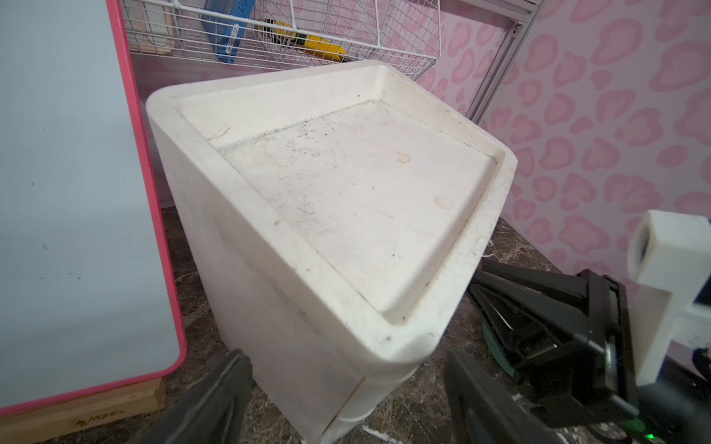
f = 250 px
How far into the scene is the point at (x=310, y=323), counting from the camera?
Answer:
11.7cm.
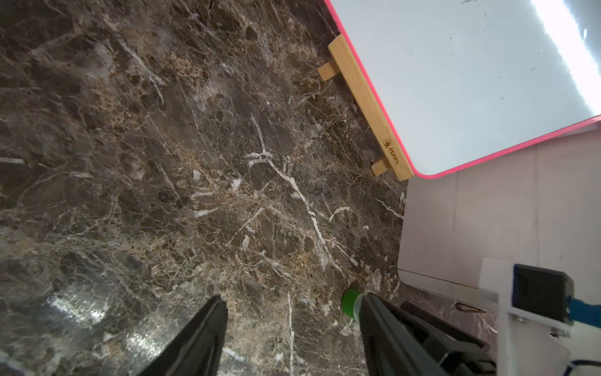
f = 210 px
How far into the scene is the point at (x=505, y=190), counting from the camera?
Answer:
26.3cm.
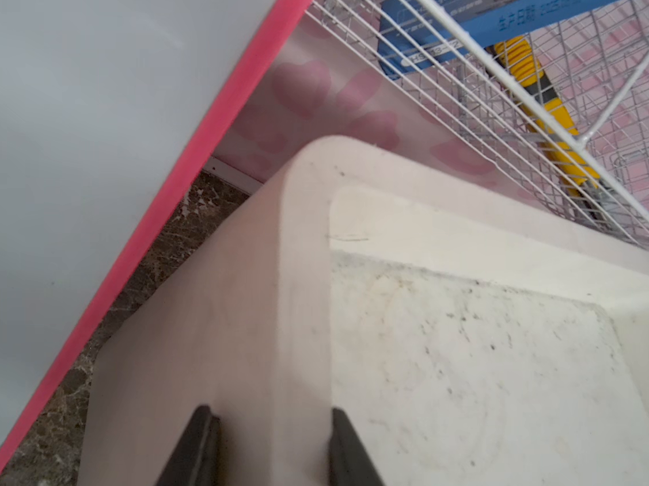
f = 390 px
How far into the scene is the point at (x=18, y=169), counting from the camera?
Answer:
8.6cm.
